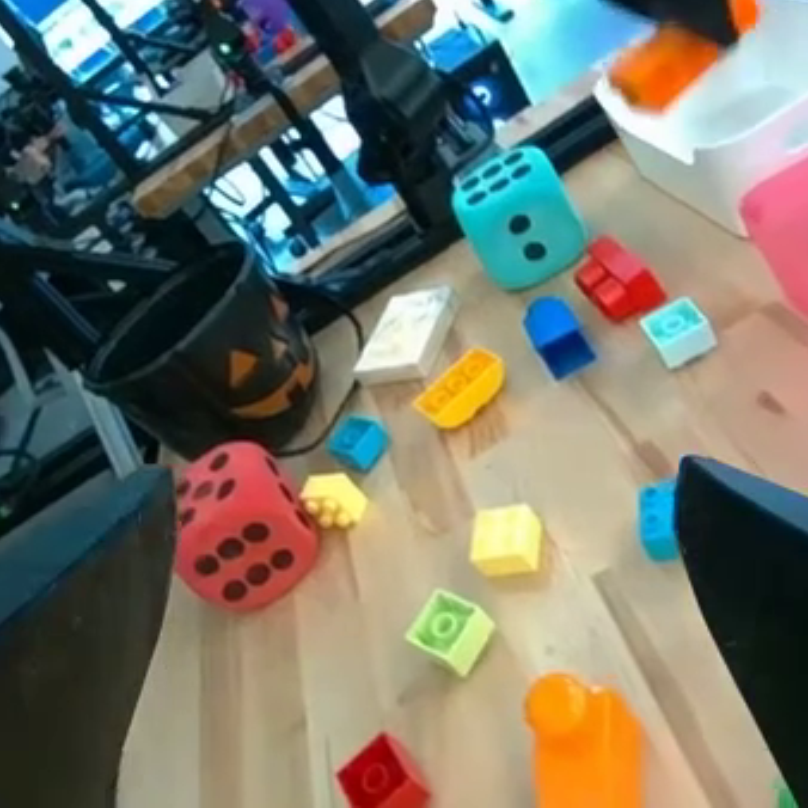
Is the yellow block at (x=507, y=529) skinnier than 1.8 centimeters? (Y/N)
N
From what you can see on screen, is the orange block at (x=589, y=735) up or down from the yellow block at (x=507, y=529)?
down
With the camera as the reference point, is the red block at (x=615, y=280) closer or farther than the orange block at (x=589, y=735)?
farther
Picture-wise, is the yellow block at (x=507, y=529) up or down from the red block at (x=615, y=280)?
down
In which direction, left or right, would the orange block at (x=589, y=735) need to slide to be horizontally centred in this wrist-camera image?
left
